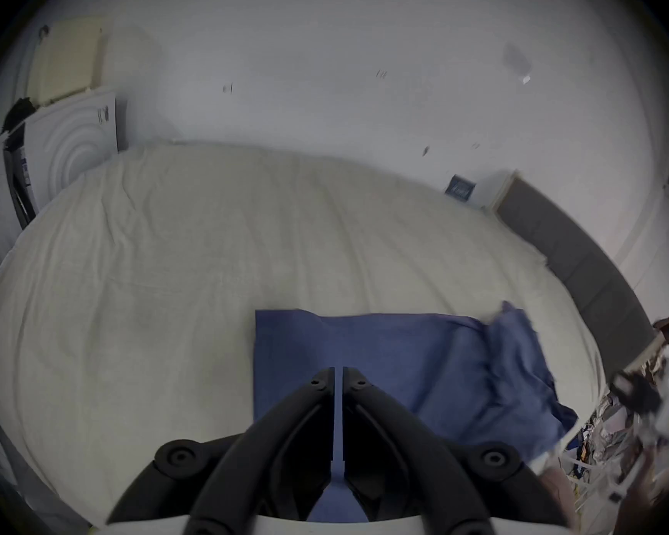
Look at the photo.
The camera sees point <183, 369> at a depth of 18 centimetres.
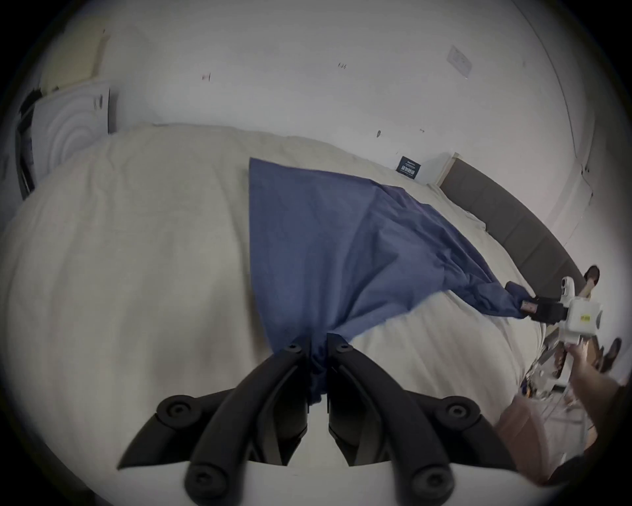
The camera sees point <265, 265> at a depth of 18 centimetres.
